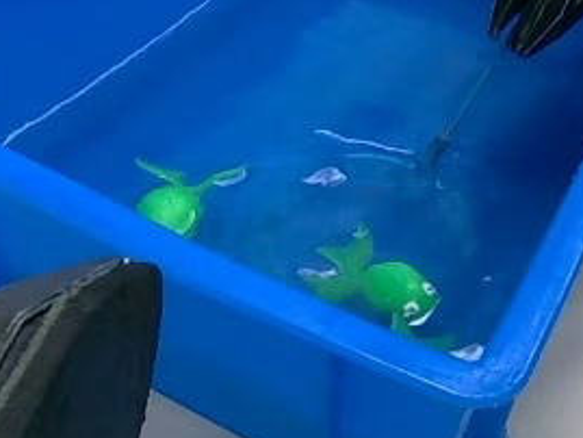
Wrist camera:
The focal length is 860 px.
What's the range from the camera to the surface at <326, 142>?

The surface at <326, 142> sits about 30.1 cm away.

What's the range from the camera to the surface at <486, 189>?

The surface at <486, 189> sits about 28.7 cm away.

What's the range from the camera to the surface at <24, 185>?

The surface at <24, 185> sits about 18.9 cm away.

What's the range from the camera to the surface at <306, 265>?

The surface at <306, 265> sits about 26.0 cm away.

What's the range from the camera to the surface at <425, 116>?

The surface at <425, 116> sits about 31.3 cm away.

